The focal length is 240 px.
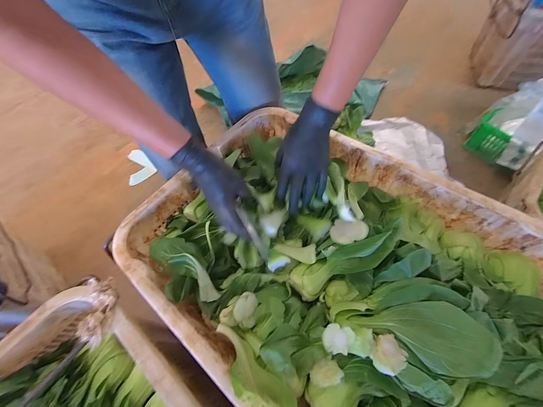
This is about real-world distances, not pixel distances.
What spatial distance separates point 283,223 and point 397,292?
0.208 m

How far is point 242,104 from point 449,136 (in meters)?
1.167

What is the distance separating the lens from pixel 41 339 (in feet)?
1.289

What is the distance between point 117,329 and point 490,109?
1.574m

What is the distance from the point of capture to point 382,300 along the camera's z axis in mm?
351

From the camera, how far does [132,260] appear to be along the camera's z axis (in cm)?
40.7

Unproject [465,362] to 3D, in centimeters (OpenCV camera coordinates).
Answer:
(23.4, 19.2, 28.6)

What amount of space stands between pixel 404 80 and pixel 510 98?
0.529 m

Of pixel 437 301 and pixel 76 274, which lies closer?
pixel 437 301

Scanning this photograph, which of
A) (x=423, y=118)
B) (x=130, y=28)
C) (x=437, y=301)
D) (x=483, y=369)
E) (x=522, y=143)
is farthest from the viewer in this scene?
(x=423, y=118)

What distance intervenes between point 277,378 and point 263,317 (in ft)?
0.268

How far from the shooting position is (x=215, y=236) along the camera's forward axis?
0.450m

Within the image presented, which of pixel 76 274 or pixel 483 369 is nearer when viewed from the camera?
pixel 483 369

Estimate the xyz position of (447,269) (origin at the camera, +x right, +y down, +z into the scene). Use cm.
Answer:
(28.8, 10.8, 38.9)

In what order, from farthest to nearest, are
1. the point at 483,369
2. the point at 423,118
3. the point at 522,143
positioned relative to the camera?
the point at 423,118, the point at 522,143, the point at 483,369

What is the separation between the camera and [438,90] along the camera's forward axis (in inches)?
54.70

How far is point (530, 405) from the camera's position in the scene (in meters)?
0.297

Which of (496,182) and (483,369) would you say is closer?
(483,369)

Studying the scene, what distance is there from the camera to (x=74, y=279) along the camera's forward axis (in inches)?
40.06

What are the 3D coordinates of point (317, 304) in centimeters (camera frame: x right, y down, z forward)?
(7.6, 16.5, 38.7)

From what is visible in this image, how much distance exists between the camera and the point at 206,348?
328 mm

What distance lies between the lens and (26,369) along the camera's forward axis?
0.391m

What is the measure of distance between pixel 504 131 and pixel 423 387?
1.220m
